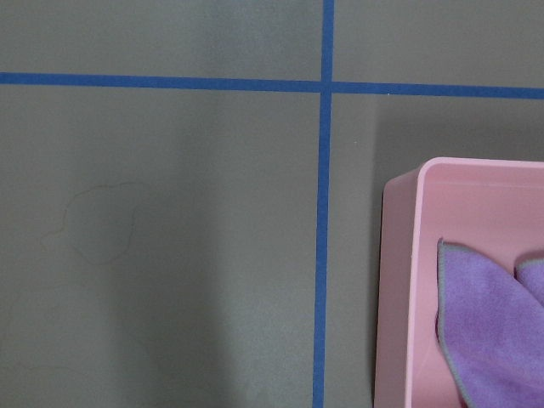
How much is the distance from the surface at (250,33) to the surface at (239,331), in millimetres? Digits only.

265

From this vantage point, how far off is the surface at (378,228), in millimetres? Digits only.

353

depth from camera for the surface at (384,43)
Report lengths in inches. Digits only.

13.8

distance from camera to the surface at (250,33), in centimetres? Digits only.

34.7

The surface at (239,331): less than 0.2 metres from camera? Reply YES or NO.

NO

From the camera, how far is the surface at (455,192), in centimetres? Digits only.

35.1

